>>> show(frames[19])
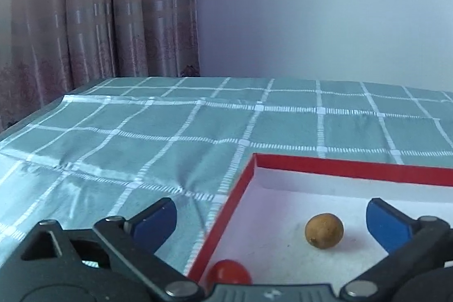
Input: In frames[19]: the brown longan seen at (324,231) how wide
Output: 1.1 inches.
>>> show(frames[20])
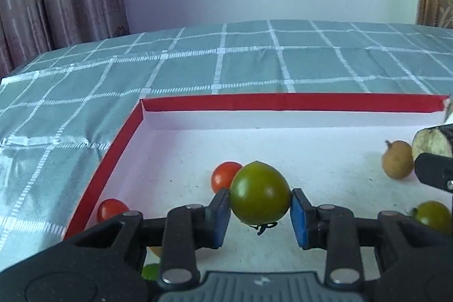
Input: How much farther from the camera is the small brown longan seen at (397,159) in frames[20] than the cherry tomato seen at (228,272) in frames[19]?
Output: 1.5 inches.
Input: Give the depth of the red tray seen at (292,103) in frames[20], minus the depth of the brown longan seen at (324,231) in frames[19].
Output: 2.4 inches.
